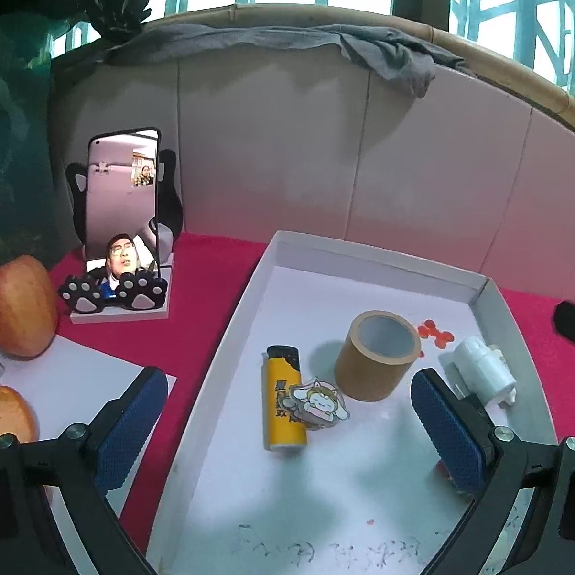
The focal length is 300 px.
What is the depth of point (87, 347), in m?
0.207
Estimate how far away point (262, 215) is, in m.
0.330
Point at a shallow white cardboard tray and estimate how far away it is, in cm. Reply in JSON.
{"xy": [349, 518], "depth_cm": 13.5}
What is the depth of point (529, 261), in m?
0.312
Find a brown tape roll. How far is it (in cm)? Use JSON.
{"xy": [381, 345], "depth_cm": 18.7}
